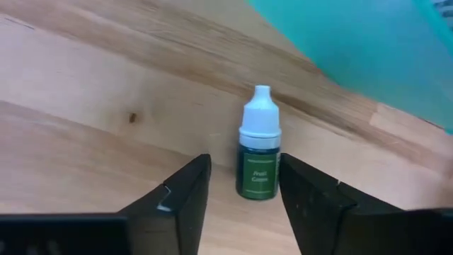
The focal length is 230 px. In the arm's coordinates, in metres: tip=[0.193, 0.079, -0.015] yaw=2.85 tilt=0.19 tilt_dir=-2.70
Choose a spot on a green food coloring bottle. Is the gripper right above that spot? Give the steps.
Green food coloring bottle: at (258, 157)
Going straight down, the gripper lands at: (247, 165)
Gap right in the picture ≈ 0.000 m
Gap up in the picture ≈ 0.009 m
Picture right, in the arm's axes = (cos(yaw), sin(yaw)) = (cos(2.85), sin(2.85)) = (-0.958, 0.287)
Picture up, in the arm's axes = (-sin(yaw), cos(yaw)) = (-0.287, -0.958)
Move = gap right × picture right + gap up × picture up = 0.000 × (-0.958, 0.287) + 0.009 × (-0.287, -0.958) = (-0.003, -0.009) m
Goal = tip + move = (0.193, 0.079) + (-0.003, -0.009) = (0.190, 0.070) m
Length of the move = √((-0.003)² + (-0.009)²) = 0.009 m
Lined up (within 0.02 m)? 0.009 < 0.02, so yes
